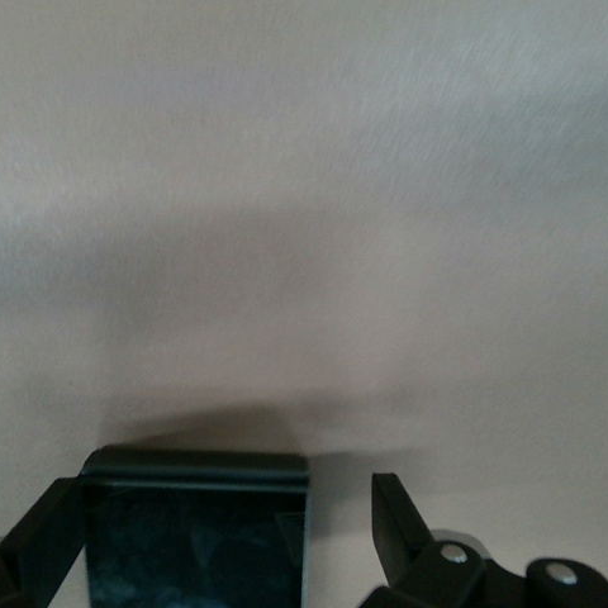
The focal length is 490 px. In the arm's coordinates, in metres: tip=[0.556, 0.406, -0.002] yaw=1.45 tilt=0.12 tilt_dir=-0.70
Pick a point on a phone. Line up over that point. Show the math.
Phone: pixel (195, 531)
Going straight down, the gripper lands at: (227, 484)
Gap right in the image ≈ -0.008 m
Gap up in the image ≈ -0.006 m
Image right, in the arm's axes = (cos(yaw), sin(yaw)) = (cos(1.45), sin(1.45)) = (0.121, 0.993)
Image up, in the arm's axes = (-sin(yaw), cos(yaw)) = (-0.993, 0.121)
Move = gap right × image right + gap up × image up = -0.008 × (0.121, 0.993) + (-0.006) × (-0.993, 0.121) = (0.005, -0.009) m
New position = tip + move = (0.556, 0.406) + (0.005, -0.009) = (0.561, 0.397) m
Length of the move = √(0.005² + (-0.009)²) = 0.010 m
Lined up already (within 0.02 m)? 0.010 < 0.02, so yes
